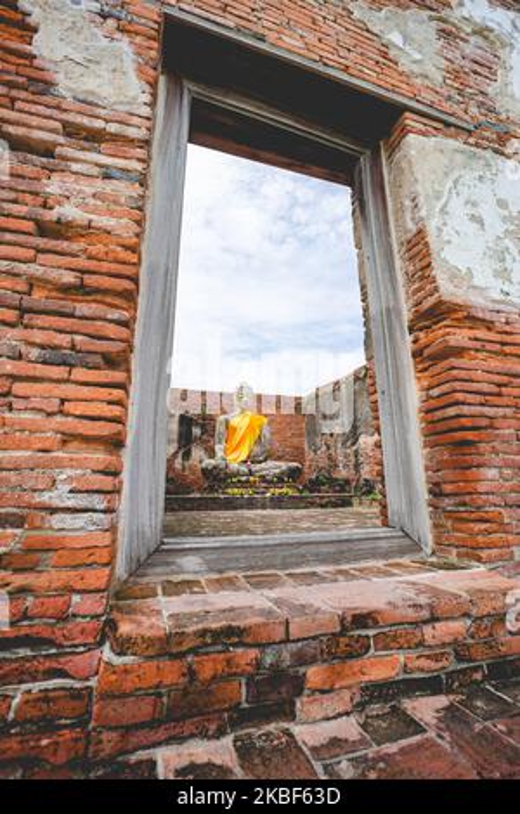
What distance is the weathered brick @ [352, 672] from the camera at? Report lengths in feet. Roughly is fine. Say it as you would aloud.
four feet
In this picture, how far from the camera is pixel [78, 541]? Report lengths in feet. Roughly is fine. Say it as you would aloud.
four feet
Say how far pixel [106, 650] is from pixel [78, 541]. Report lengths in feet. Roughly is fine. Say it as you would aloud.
one foot
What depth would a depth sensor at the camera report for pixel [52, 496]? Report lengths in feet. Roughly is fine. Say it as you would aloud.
four feet
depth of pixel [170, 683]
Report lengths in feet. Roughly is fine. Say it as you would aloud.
four feet
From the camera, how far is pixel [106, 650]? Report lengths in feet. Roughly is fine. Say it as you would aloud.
four feet
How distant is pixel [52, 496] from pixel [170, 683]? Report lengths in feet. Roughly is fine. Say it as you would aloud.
two feet
